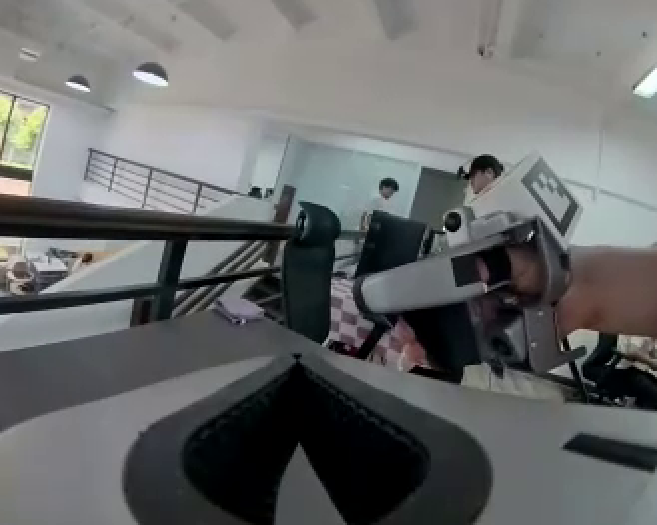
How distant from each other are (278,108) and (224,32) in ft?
5.916

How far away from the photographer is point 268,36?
396.3cm

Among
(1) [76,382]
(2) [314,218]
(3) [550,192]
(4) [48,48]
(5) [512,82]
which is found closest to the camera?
(3) [550,192]

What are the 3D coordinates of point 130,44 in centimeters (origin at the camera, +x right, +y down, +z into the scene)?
(-381.8, -412.7, 413.8)

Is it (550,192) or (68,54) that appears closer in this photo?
(550,192)

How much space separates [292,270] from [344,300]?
1.849ft

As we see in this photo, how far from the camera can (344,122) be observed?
3.732m

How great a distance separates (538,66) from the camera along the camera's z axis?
108.89 inches

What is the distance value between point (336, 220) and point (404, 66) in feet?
10.594

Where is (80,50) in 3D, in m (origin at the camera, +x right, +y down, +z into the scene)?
(-5.219, -4.306, 4.116)

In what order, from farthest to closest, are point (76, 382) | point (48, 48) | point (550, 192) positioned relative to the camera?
point (48, 48) > point (76, 382) > point (550, 192)

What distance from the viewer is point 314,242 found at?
121.5cm

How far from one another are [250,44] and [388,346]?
503.6cm

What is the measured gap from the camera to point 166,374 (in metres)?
0.580

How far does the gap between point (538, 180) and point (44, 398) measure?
28.11 inches

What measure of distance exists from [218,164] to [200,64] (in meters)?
2.078

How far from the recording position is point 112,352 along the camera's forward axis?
0.568 meters

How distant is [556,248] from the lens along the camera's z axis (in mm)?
186

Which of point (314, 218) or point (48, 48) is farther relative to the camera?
point (48, 48)

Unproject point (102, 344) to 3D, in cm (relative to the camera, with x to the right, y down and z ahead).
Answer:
(-49.6, 20.3, 57.3)

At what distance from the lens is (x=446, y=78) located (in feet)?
10.510

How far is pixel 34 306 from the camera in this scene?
0.518 metres

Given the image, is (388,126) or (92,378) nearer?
(92,378)
